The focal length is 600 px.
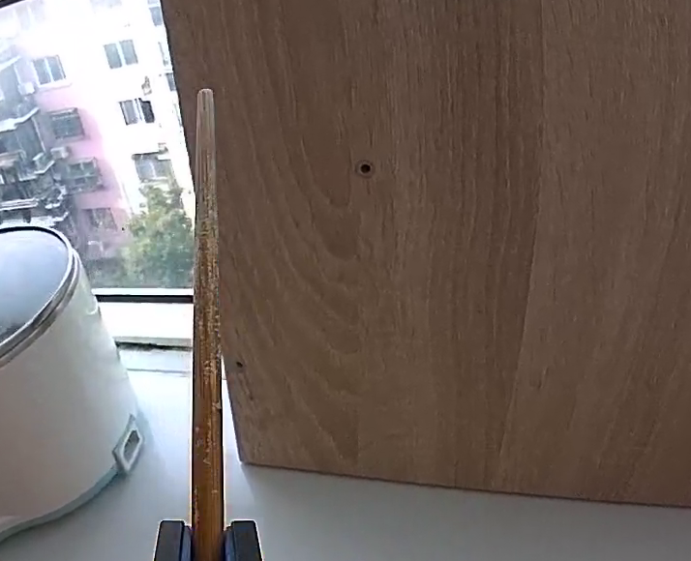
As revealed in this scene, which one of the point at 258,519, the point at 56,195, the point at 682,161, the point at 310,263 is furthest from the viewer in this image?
the point at 56,195

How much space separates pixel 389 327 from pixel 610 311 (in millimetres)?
122

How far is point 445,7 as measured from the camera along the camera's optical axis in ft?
0.793

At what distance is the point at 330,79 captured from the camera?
0.265 metres

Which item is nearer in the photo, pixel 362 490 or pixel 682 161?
pixel 682 161

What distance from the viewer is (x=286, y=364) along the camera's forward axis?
34.6 centimetres

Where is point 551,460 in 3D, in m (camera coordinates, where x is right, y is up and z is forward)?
(0.133, -0.105, 0.347)

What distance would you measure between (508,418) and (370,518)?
108mm

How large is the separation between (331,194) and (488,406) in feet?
0.496

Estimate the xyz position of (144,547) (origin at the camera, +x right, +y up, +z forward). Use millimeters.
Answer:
(-125, -170, 336)

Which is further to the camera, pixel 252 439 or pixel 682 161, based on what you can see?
pixel 252 439

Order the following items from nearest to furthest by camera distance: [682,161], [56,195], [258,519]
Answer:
[682,161]
[258,519]
[56,195]

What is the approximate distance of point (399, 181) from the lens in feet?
0.932

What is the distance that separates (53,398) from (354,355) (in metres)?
0.178

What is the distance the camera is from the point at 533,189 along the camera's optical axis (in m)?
0.274

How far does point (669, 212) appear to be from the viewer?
10.40 inches

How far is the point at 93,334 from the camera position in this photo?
34.8cm

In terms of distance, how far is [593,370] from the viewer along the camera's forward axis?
313mm

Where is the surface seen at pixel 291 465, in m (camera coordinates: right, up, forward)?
(-0.034, -0.124, 0.385)

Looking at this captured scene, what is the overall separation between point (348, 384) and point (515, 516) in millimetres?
141

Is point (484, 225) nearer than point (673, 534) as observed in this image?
Yes

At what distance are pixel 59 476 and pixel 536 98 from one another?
34.7cm

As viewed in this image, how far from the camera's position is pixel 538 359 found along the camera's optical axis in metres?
0.316
